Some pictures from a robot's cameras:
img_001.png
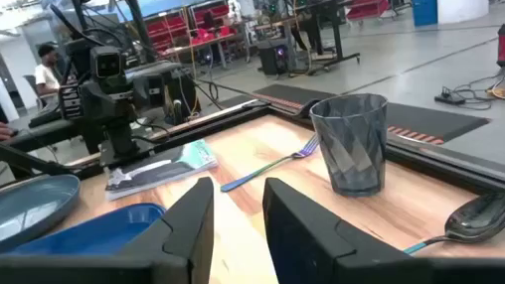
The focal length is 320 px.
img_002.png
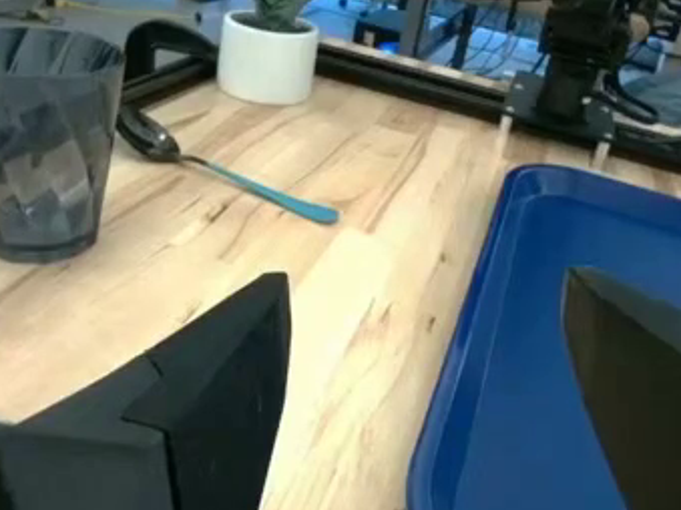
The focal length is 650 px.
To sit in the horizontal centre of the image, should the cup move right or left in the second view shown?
right
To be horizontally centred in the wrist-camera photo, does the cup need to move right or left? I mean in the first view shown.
left
